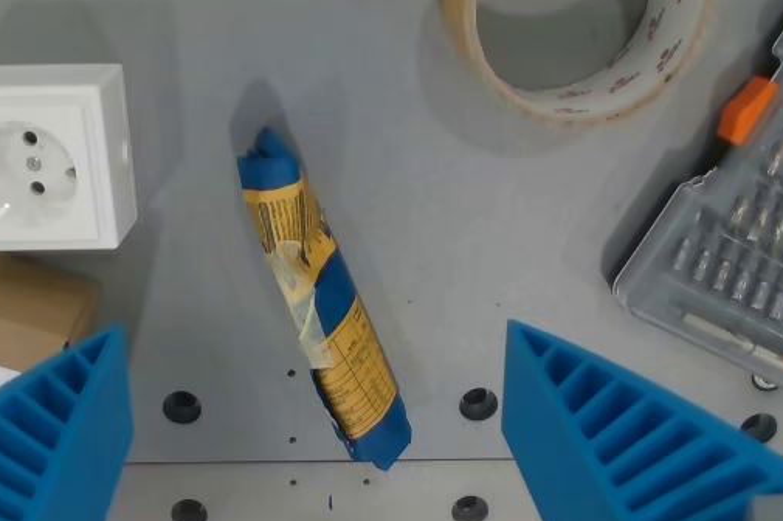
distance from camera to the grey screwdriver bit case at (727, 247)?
Estimated at 39.1 cm.
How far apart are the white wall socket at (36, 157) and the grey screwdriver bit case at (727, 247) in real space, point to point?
My estimate is 28.1 cm.
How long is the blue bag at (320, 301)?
Roughly 15.1 cm at its longest.
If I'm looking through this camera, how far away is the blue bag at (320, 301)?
38.2 cm or so.
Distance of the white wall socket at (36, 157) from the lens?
Approximately 35.9 cm.
